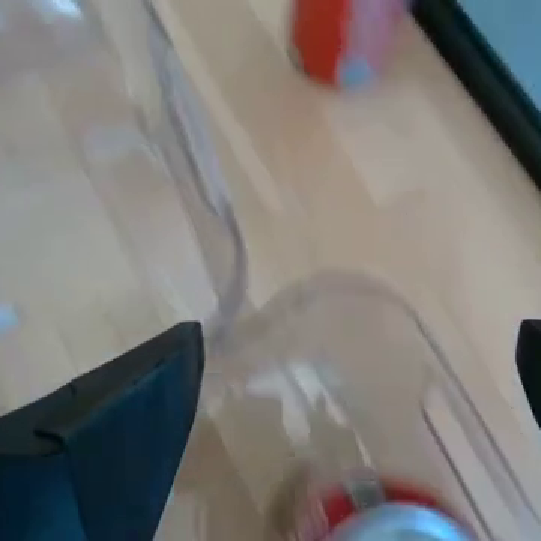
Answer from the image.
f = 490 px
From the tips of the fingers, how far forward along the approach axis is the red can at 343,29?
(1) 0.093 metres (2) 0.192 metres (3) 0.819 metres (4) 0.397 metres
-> (2)
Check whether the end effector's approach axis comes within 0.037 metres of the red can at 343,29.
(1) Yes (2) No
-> (2)
